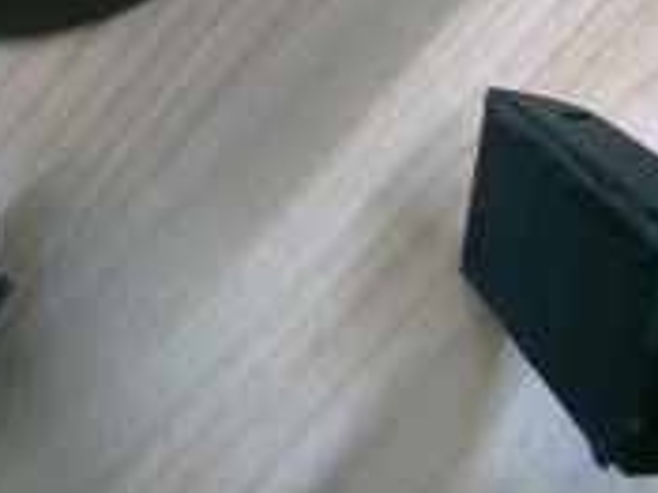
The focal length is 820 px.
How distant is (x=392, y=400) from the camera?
0.10m

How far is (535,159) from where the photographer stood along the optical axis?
0.275 feet

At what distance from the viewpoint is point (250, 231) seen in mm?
107

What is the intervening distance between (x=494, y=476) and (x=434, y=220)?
0.105 feet

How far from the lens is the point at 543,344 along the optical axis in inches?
3.42

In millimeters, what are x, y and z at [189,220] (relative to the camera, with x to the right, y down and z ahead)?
(-18, -3, 106)

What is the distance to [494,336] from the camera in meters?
0.11

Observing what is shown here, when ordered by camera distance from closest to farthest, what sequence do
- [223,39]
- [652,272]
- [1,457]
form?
[652,272] → [1,457] → [223,39]

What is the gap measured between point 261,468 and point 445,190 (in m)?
0.04

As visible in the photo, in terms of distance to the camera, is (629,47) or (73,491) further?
(629,47)

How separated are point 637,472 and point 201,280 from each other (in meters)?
0.05

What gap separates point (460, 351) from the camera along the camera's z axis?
10.7cm

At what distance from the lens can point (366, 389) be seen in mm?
103

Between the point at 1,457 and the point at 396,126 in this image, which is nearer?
the point at 1,457

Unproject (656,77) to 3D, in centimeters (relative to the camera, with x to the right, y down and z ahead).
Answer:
(4.6, -2.5, 12.5)

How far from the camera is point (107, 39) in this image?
112 millimetres

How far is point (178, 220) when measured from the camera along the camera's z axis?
10.5 cm

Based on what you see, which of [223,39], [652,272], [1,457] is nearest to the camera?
[652,272]

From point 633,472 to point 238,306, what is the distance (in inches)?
1.83

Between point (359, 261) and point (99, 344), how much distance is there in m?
0.04

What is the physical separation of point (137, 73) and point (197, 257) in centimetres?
2.8

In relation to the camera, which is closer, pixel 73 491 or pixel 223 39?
pixel 73 491

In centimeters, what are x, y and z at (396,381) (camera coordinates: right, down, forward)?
(0.8, 1.6, 10.4)
